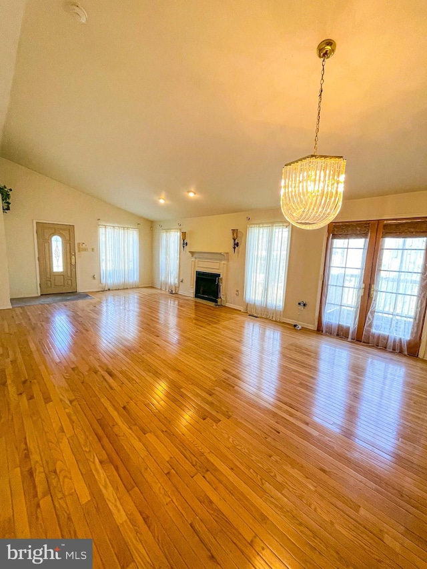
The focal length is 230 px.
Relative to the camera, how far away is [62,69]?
8.26 feet

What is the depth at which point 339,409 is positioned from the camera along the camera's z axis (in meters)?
2.26

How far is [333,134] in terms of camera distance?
2.63 m

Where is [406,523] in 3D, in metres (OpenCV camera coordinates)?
(1.12, 1.39, 1.31)

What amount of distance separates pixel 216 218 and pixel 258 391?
15.9ft

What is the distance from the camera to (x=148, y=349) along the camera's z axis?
336 cm

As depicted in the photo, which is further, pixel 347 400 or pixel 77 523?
pixel 347 400

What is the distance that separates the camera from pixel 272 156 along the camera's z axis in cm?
328

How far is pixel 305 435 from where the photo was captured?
1916mm

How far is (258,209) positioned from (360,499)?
4.93 m

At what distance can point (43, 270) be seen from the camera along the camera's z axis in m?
6.39

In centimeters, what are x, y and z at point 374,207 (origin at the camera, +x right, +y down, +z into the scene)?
(267, -127, 376)

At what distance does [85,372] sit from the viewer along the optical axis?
2.70 m

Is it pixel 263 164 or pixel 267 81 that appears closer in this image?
pixel 267 81

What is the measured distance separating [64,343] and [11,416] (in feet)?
5.24

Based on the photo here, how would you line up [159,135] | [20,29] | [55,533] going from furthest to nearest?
[159,135] > [20,29] > [55,533]

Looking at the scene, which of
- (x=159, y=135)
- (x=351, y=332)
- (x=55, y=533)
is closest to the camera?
(x=55, y=533)

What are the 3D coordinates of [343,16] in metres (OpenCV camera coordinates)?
(0.89, -1.85, 1.56)

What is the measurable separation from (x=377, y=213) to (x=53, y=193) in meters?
7.69

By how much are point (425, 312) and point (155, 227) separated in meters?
7.67

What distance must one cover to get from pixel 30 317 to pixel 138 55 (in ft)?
15.7

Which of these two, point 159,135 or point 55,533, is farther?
point 159,135

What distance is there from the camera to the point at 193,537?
1.20 metres
